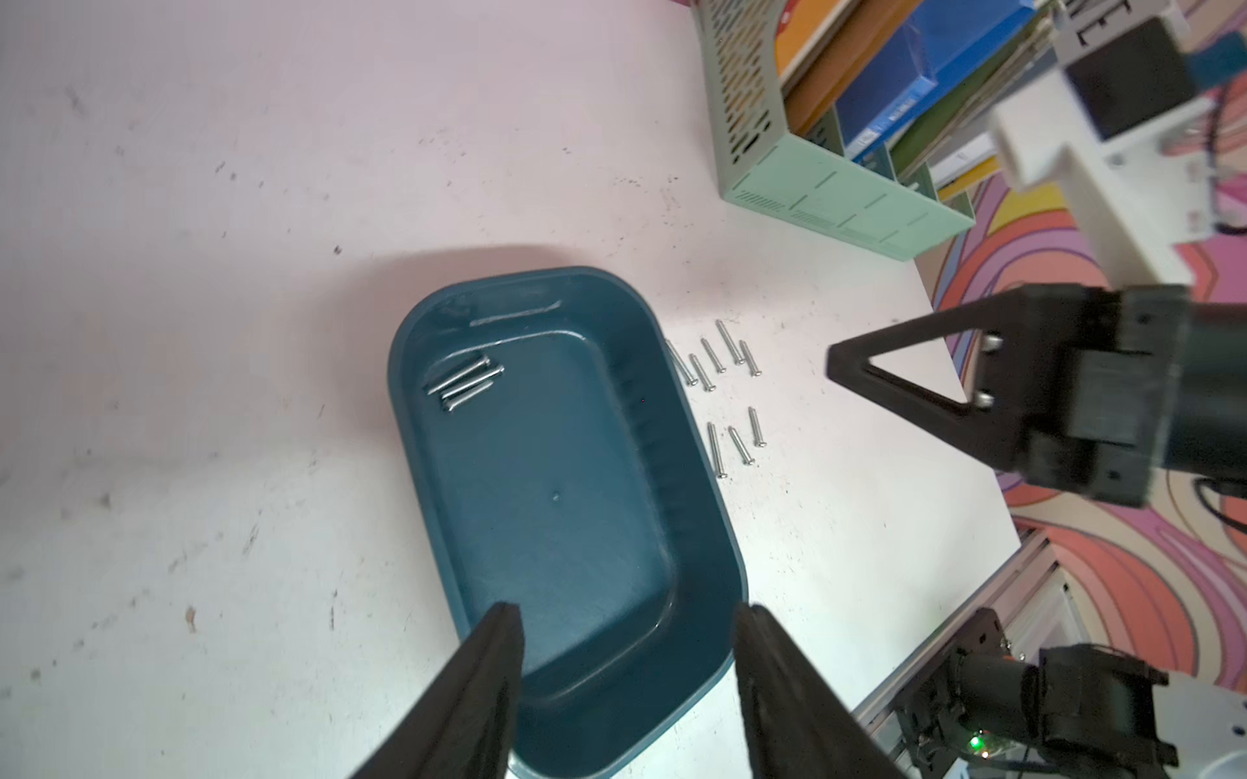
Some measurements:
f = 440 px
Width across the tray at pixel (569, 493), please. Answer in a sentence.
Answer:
It measures about 16.4 centimetres.
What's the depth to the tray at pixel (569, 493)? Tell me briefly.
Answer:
Looks like 29.6 centimetres.
